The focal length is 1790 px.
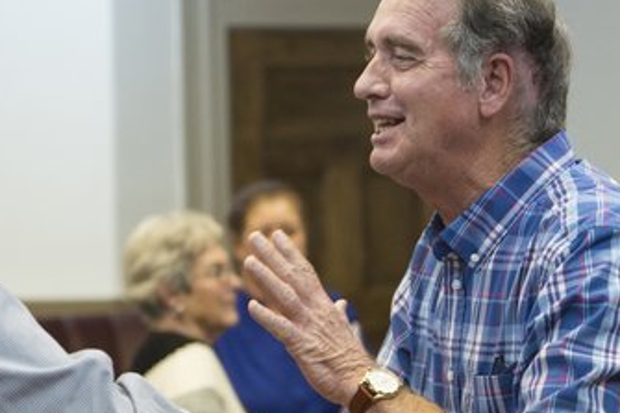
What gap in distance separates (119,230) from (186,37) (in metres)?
0.84

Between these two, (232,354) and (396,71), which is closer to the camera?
(396,71)

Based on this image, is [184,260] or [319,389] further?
[184,260]

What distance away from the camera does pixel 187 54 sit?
7.35 meters

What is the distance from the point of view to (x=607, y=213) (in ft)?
6.32

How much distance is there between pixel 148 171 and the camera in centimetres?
729

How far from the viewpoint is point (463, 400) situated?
204cm

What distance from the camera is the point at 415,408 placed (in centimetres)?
192

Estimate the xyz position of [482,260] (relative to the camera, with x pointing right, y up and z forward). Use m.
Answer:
(0.19, -0.06, 2.04)

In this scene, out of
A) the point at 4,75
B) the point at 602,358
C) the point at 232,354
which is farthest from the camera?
the point at 4,75

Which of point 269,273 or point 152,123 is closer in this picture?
point 269,273

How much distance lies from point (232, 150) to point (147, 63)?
0.51 meters

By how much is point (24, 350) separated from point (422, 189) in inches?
24.3

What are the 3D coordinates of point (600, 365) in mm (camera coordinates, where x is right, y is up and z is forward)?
(288, -158, 1804)

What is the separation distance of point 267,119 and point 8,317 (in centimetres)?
585

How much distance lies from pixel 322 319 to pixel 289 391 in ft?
8.66

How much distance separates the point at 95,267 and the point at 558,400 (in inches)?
217

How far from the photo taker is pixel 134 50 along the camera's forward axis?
7298mm

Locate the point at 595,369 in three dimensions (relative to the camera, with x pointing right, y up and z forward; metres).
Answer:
(0.28, -0.16, 1.80)

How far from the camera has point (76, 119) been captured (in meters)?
7.26

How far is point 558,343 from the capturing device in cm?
184

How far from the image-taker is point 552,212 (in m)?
2.00

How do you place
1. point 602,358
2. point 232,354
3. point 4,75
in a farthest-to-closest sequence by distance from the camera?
point 4,75 > point 232,354 > point 602,358
